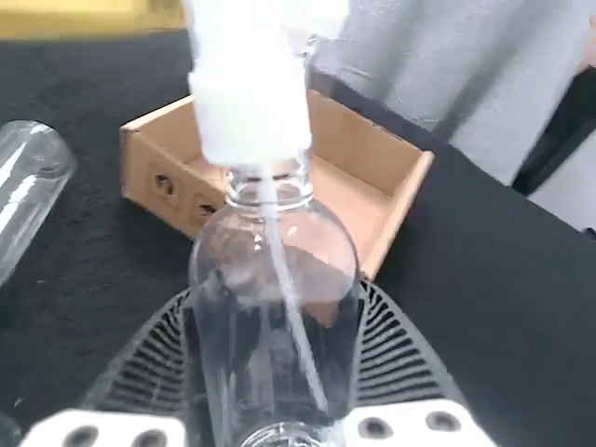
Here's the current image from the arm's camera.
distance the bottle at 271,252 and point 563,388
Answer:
About 0.265 m apart.
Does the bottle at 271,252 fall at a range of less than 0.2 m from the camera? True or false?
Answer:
true
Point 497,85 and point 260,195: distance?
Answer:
Around 0.577 m, point to point.
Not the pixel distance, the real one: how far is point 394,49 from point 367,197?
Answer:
I'd say 0.386 m.
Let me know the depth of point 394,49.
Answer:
Point 394,49 sits about 0.625 m away.
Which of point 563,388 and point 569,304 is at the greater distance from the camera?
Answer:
Point 569,304.
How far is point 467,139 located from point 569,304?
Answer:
Approximately 0.322 m.
